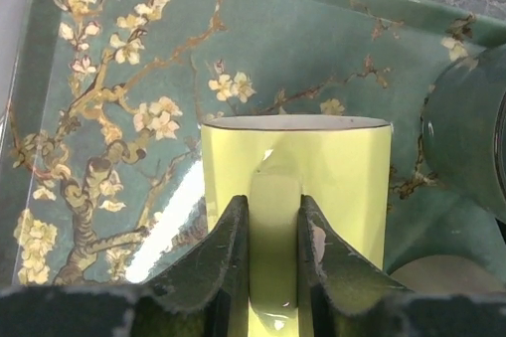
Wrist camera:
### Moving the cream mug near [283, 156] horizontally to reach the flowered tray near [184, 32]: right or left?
Left

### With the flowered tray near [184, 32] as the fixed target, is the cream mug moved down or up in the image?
Up

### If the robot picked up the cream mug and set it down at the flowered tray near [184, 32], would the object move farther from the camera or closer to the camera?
Farther

